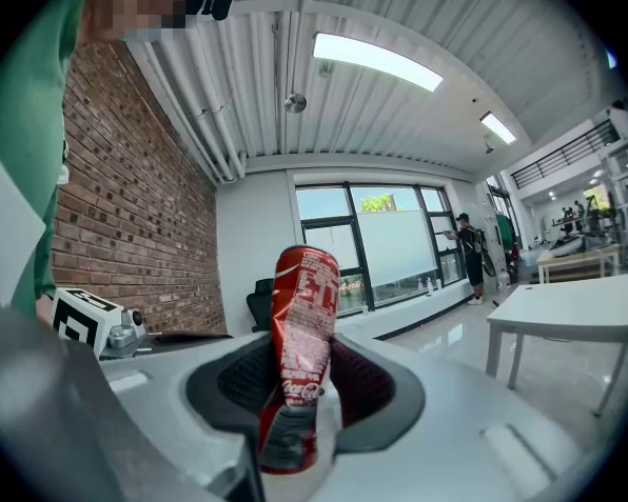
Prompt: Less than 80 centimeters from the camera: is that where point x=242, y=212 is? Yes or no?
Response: No.

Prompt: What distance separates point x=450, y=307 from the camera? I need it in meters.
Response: 2.234 meters.

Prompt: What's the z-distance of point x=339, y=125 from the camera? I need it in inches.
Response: 66.8 inches.

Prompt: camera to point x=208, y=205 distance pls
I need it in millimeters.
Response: 1632 millimeters.

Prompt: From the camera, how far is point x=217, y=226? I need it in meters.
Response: 1.852 meters.

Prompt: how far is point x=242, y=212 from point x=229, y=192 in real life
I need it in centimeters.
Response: 38.3 centimeters.

